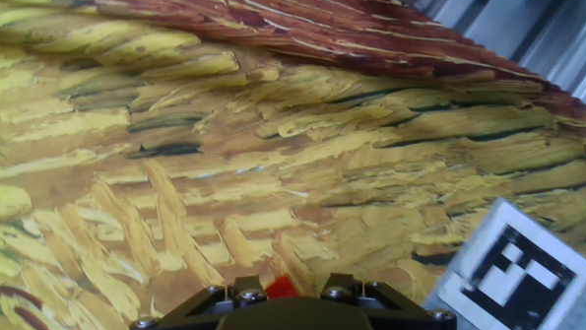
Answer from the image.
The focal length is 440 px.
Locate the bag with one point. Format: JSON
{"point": null}
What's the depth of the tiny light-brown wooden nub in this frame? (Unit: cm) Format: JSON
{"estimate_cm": null}
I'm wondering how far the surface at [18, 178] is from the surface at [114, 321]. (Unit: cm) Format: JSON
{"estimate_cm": 11.4}
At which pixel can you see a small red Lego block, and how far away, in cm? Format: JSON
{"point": [280, 284], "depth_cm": 27.3}
